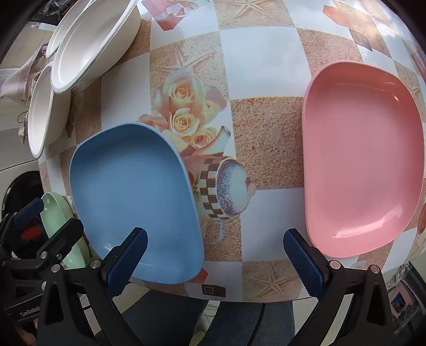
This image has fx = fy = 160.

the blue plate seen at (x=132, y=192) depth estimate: 16.4 centimetres.
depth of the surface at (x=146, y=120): 14.2 centimetres.
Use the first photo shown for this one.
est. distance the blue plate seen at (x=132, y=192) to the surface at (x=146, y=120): 7.8 centimetres.
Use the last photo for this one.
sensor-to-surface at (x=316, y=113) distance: 10.1 centimetres.
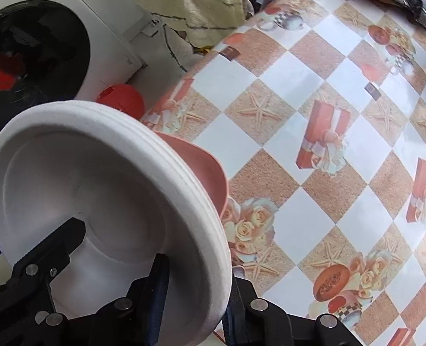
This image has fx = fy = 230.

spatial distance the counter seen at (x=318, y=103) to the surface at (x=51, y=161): 28.3 centimetres.
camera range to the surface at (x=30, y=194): 9.6 centimetres.
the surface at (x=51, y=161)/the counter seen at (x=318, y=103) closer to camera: The surface at (x=51, y=161).
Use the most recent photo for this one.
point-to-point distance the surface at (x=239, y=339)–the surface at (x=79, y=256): 11.6 centimetres.
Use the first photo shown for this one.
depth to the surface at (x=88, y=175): 16.8 centimetres.
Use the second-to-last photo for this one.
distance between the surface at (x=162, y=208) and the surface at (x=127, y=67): 16.2 centimetres.
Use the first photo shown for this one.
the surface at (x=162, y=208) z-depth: 16.1 centimetres.
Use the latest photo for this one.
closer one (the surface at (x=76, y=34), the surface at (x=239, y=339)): The surface at (x=239, y=339).
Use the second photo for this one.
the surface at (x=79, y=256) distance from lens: 12.3 centimetres.
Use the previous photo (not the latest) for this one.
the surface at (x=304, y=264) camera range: 7.2 centimetres.
